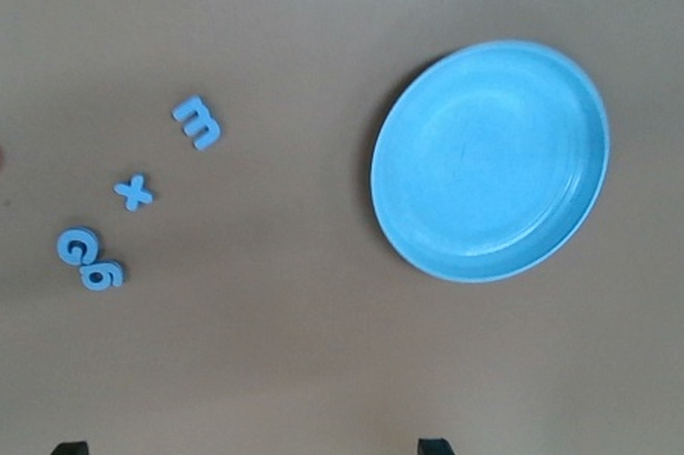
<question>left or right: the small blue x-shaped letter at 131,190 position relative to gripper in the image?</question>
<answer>Left</answer>
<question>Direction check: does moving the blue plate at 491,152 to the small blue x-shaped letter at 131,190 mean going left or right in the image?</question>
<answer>Left</answer>
